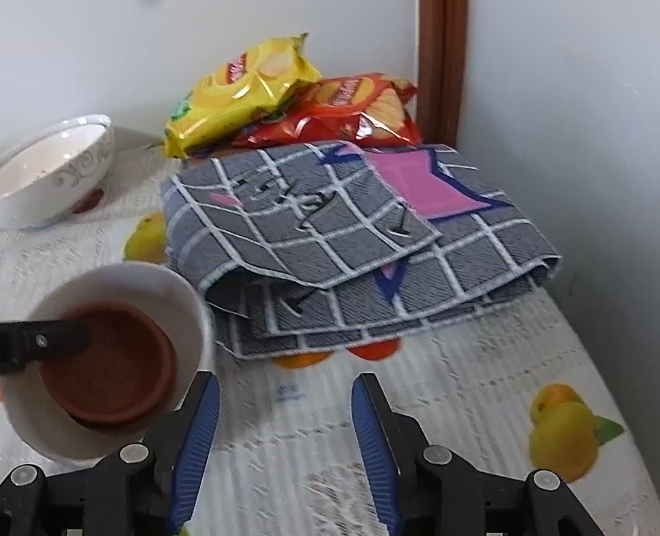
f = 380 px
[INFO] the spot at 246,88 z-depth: 338 millimeters.
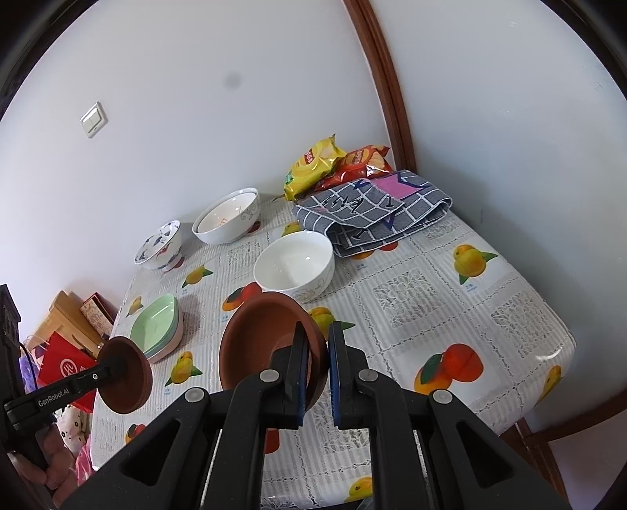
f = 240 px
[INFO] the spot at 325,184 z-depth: 566 millimeters.
